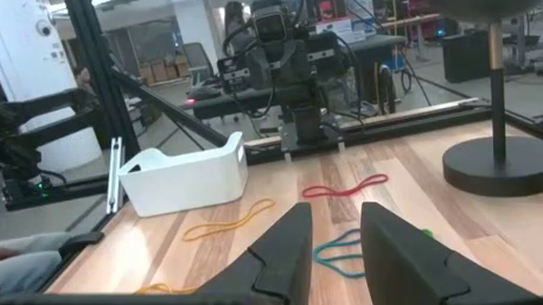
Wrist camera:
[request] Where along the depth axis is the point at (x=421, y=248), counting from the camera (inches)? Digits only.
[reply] 2.9
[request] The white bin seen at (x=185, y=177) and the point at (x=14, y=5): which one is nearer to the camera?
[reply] white bin seen at (x=185, y=177)
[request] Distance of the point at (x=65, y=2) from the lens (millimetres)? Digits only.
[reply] 694
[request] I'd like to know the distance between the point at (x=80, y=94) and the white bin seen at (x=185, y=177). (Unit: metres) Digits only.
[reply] 0.366
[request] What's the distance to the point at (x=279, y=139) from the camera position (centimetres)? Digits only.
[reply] 83.1
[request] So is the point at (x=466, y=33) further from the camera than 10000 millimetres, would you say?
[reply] No.
